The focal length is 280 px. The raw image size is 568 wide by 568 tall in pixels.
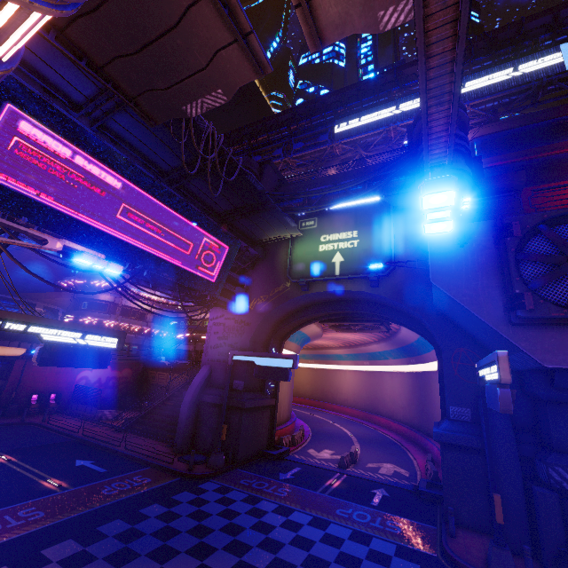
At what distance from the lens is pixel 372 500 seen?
616 inches

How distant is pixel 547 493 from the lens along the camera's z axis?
10.6m

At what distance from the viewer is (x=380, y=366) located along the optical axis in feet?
146

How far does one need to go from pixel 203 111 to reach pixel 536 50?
47.0 metres

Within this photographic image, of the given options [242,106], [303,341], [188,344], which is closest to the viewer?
[303,341]

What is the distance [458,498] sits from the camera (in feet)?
44.7

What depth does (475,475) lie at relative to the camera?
44.6 feet

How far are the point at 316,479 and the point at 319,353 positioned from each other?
39.9m

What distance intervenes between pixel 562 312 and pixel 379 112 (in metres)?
40.0

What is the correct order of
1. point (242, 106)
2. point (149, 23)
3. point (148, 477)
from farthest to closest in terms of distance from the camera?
point (242, 106) → point (148, 477) → point (149, 23)

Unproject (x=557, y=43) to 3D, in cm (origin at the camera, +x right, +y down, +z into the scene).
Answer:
(3157, -2779, 3275)

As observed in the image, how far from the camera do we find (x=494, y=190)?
17.2m

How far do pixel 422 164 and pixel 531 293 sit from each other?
1076 centimetres

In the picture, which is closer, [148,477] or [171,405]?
[148,477]

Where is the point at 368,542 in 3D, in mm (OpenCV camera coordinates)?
(3467, 10583, 11617)

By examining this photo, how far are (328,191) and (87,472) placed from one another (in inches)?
908

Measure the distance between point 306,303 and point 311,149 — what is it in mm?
31110

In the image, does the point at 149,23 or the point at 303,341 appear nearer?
the point at 149,23

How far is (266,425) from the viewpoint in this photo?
22812 mm

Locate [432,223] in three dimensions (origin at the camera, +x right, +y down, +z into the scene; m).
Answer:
(1.35, -0.55, 2.58)

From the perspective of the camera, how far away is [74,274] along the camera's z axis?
38875 millimetres

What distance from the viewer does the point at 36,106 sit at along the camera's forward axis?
1025 cm

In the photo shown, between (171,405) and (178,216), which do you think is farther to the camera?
(171,405)
